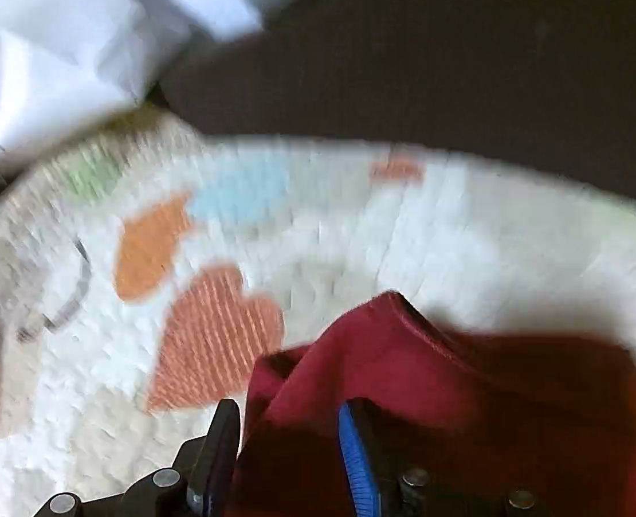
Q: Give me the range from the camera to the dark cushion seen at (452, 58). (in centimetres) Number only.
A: 20.2
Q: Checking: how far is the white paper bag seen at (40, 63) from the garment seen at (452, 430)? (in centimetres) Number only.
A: 47.3
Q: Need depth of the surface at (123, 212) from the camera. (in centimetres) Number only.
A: 29.9
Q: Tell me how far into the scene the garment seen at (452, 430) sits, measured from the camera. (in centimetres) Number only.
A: 10.9
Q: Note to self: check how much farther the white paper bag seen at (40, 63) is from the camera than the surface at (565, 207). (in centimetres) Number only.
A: 7.6
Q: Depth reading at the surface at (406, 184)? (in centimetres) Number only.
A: 22.0
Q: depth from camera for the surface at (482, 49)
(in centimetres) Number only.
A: 18.6
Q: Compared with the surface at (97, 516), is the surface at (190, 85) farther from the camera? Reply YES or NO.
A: YES
